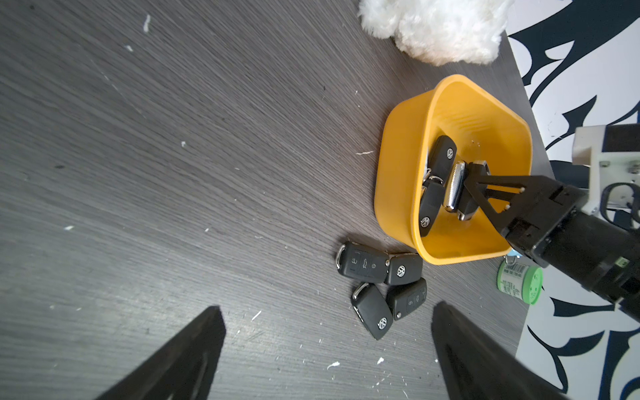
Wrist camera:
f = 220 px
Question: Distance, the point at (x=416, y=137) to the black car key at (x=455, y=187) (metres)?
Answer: Roughly 0.146 m.

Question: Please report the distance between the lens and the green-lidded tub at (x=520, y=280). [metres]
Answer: Maybe 0.412 m.

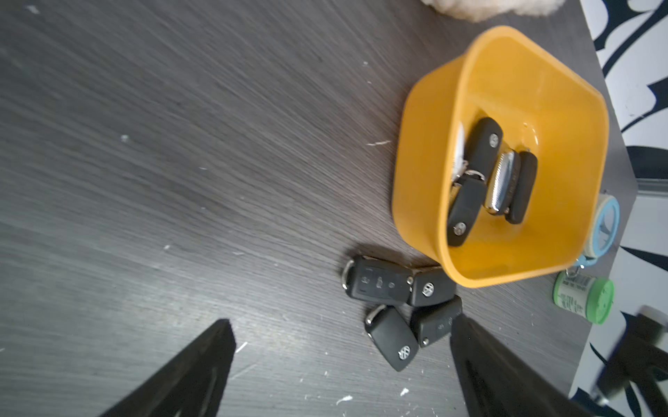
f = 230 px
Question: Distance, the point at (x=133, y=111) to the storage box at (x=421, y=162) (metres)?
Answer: Roughly 0.171 m.

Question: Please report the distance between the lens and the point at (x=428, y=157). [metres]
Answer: Maybe 0.155 m.

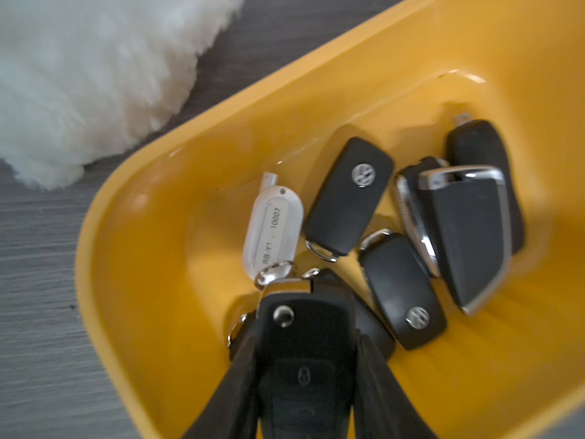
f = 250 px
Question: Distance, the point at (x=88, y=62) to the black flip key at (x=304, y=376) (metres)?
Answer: Roughly 0.122 m.

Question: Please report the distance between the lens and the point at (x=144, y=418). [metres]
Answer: Maybe 0.096 m.

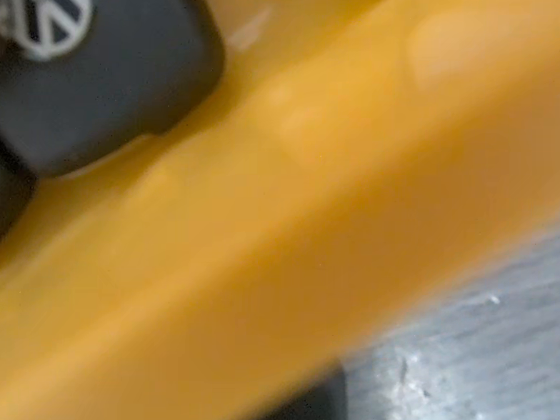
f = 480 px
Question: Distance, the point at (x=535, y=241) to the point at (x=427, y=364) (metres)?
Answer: Roughly 0.027 m.

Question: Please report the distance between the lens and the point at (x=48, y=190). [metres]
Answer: Maybe 0.073 m.

